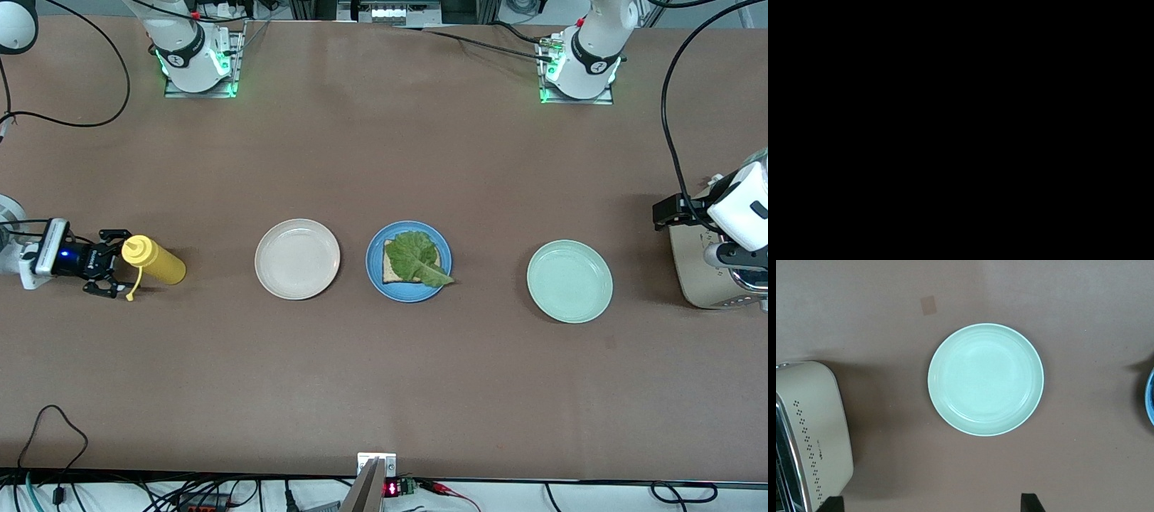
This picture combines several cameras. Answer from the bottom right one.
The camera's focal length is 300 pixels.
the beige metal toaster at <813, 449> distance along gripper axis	0.261 m.
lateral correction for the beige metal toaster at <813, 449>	Left.
